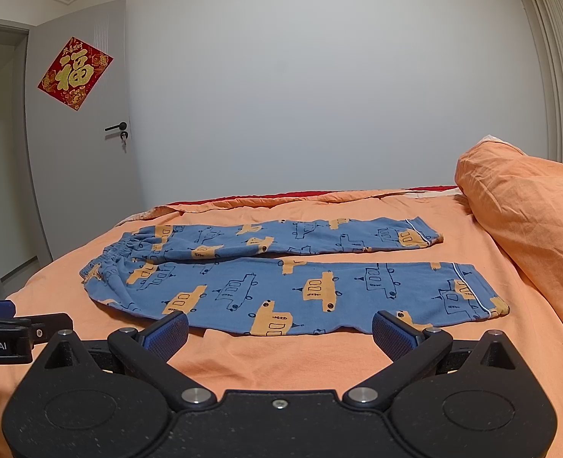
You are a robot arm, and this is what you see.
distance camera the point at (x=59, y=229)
Approximately 1624 mm.
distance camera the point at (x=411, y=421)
Approximately 43 mm.
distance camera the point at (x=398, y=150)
Approximately 1670 mm.
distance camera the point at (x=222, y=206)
Approximately 879 mm.
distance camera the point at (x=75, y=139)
Approximately 1539 mm.
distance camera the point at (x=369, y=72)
Approximately 1536 mm.
